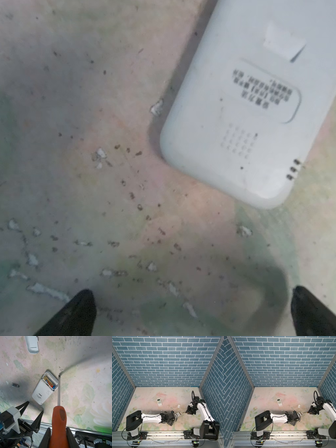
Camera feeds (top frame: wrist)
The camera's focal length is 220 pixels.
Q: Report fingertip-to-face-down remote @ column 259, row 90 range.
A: 8.3 cm
